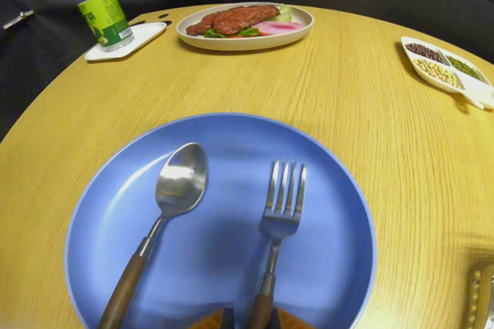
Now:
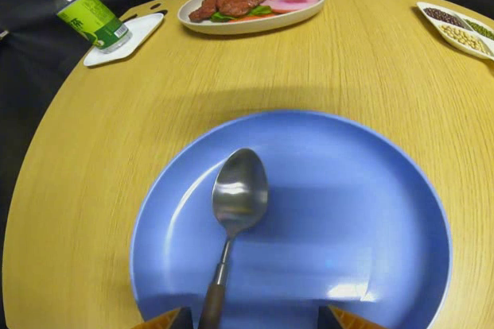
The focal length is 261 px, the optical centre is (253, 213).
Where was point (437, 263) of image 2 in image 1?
[362, 266]
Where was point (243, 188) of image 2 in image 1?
[184, 175]
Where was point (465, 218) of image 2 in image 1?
[402, 232]
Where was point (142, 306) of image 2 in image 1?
[70, 269]
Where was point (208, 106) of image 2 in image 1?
[177, 108]
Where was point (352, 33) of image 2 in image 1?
[327, 62]
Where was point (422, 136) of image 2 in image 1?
[366, 153]
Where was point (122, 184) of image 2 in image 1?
[83, 166]
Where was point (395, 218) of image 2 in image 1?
[324, 221]
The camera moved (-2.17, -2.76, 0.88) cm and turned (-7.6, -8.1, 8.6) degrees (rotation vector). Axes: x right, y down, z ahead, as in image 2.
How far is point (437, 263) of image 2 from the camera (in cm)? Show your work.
Same point in image 1: (362, 266)
Lens distortion: too large to triangulate
Depth: about 12.2 cm
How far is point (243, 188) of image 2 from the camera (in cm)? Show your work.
Same point in image 1: (184, 175)
Lens distortion: too large to triangulate
Depth: about 15.5 cm
